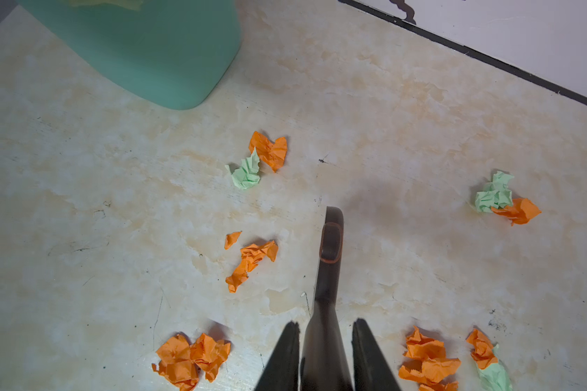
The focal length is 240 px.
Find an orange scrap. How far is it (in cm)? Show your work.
Pixel: (271, 152)
Opposite edges: (248, 148), (285, 155)
Size in pixels = sqrt((285 - 248)**2 + (155 - 148)**2) = 38 px
Real size ~ 5.2 cm
Distance = focal length * real size / size in pixels = 240 * 5.2 / 38 = 32.8 cm
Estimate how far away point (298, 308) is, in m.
0.307
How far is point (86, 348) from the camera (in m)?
0.276
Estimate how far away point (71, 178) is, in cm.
31.8
